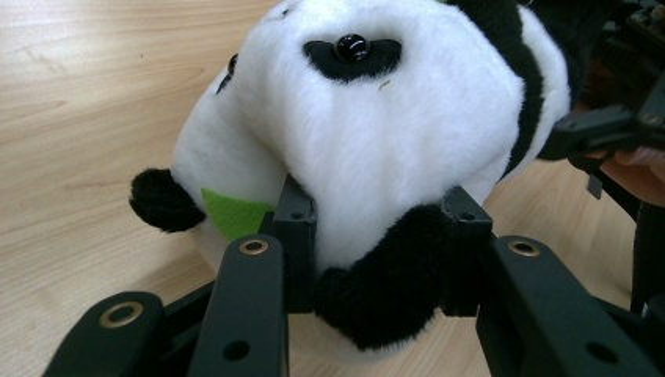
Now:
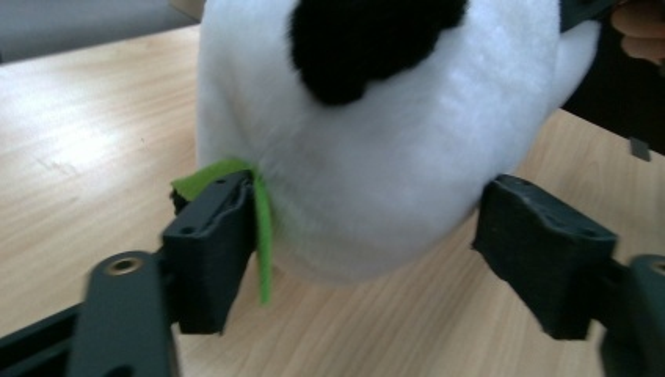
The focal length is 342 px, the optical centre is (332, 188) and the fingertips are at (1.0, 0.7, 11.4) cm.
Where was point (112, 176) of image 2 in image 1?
[104, 88]
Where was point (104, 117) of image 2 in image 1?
[102, 17]
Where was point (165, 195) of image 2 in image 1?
[158, 122]
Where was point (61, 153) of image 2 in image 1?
[51, 46]
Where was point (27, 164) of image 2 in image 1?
[11, 49]
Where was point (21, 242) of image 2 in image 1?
[1, 136]
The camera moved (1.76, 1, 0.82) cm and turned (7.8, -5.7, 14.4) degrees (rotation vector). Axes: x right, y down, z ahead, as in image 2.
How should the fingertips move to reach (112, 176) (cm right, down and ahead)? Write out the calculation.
Match in image 1: (104, 88)
Lens distortion: small
With the camera's turn undone = (104, 88) rotated by (-7.8, 5.7, -14.4) degrees = (143, 191)
Disparity in x = 143 - 112 = 31 px
Pixels from centre = 143 - 332 = -189 px
Depth = (focal length × move right - pixels from centre × move ahead) / disparity = (342 × 1.76 - (-189) × 0.82) / 31 = (601.92 - (-154.98)) / 31 = 756.9 / 31 = 24.4 cm
Right of the camera ≈ -15.9 cm
Down from the camera ≈ -0.9 cm
From the fingertips = (right, down, depth) - fingertips = (-15.9, -0.9, 24.4) - (1.0, 0.7, 11.4) = (-16.9, -1.6, 13.0) cm
Between the fingers? no
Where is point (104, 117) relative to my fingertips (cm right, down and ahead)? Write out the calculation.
Match in image 1: (102, 17)
Lens distortion: small
With the camera's turn undone = (102, 17) rotated by (-7.8, 5.7, -14.4) degrees = (131, 131)
Disparity in x = 131 - 104 = 27 px
Pixels from centre = 131 - 332 = -201 px
Depth = (focal length × move right - pixels from centre × move ahead) / disparity = (342 × 1.76 - (-201) × 0.82) / 27 = (601.92 - (-164.82)) / 27 = 766.74 / 27 = 28.4 cm
Right of the camera ≈ -19.2 cm
Down from the camera ≈ -6.0 cm
From the fingertips = (right, down, depth) - fingertips = (-19.2, -6.0, 28.4) - (1.0, 0.7, 11.4) = (-20.2, -6.7, 17.0) cm
Between the fingers? no
